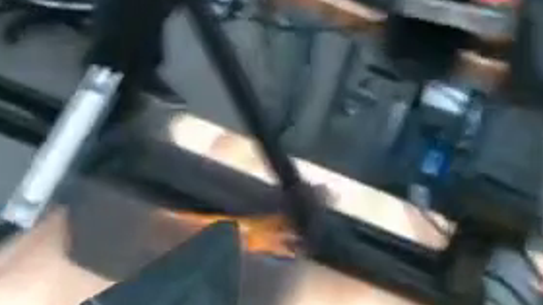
Input: how far is the spot at pixel 415,0 from the spot at pixel 220,239 in real life
Use centimetres. A rough figure will do. Use a full sentence.
Output: The vector from the spot at pixel 220,239 to the spot at pixel 415,0 has a length of 20cm.
Input: Who's closer to the camera, the spot at pixel 76,226 or the spot at pixel 78,30? Use a full sentence.
Output: Looking at the spot at pixel 76,226 and the spot at pixel 78,30, the camera sits closer to the spot at pixel 76,226.
Input: If I'm looking through this camera, how far away is the spot at pixel 415,0 (centimetres)? A rough figure will do. Use a full sentence.
Output: The photo places the spot at pixel 415,0 at a depth of 27cm.
